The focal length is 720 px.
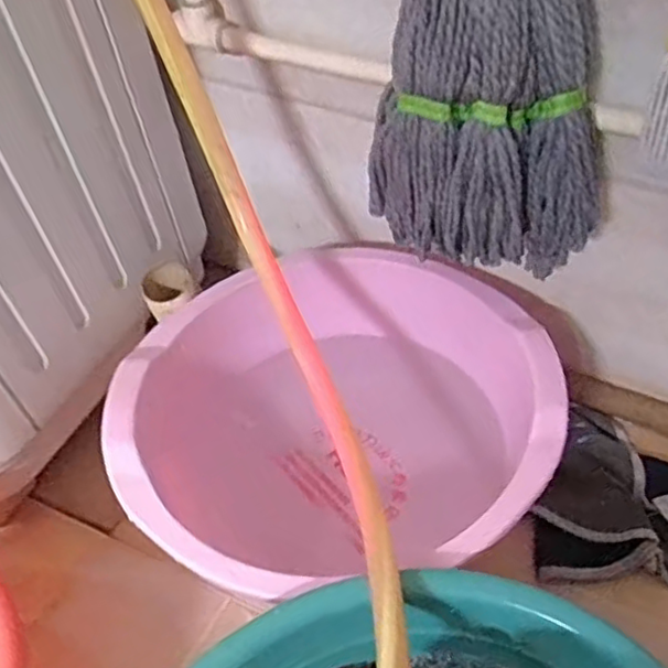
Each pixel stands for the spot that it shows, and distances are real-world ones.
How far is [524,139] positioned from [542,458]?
25.4cm

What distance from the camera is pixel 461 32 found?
488mm

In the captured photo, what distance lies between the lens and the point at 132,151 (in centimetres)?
73.5

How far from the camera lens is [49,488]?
82.7 centimetres

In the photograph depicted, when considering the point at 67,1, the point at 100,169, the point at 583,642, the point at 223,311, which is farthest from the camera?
the point at 223,311

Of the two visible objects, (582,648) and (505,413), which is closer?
(582,648)

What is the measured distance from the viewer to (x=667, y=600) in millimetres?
657

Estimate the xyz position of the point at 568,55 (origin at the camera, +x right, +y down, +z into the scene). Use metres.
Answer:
(0.160, -0.186, 0.492)

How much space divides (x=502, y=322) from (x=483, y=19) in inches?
11.49

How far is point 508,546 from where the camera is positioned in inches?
28.23

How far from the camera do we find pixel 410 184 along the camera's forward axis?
598 millimetres

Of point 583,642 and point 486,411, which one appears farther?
point 486,411

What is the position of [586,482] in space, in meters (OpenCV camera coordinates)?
(0.266, 0.156, 0.720)

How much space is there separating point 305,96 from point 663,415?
1.689ft

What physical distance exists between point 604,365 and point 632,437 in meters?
0.088

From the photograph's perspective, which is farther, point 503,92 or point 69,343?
point 69,343

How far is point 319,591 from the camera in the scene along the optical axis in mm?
540

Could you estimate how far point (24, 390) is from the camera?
69.1 cm

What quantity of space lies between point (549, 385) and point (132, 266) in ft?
1.438

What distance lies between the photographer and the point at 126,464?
61.0 centimetres

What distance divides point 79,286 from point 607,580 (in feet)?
1.930

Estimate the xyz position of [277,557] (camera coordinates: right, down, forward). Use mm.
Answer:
(-53, 219, 697)

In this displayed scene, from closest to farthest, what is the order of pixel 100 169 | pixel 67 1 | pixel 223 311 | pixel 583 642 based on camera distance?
pixel 583 642 → pixel 67 1 → pixel 100 169 → pixel 223 311
